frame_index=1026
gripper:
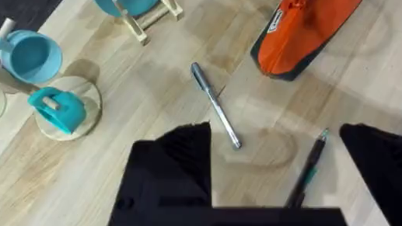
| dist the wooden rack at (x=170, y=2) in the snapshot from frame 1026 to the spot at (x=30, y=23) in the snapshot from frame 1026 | 143.0 cm |
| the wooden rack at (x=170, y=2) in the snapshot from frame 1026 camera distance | 42.0 cm |
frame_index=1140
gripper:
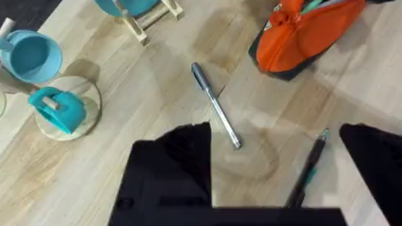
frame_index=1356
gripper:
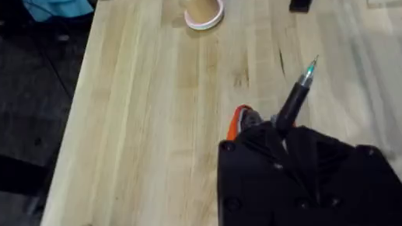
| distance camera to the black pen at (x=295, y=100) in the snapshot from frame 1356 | 18.6 cm |
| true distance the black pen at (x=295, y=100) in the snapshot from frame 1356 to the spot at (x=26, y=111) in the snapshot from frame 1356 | 206.0 cm |
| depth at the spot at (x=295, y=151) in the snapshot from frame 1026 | 38.3 cm |
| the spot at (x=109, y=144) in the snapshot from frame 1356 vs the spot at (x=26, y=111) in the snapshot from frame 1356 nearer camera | the spot at (x=109, y=144) in the snapshot from frame 1356 |
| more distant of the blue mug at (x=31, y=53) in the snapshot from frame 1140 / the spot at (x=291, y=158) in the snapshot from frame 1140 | the spot at (x=291, y=158) in the snapshot from frame 1140 |
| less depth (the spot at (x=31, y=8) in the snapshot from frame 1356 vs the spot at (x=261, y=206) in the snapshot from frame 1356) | the spot at (x=261, y=206) in the snapshot from frame 1356 |
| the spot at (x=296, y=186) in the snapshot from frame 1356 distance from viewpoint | 13.8 cm |
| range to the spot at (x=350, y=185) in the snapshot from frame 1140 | 36.5 cm |
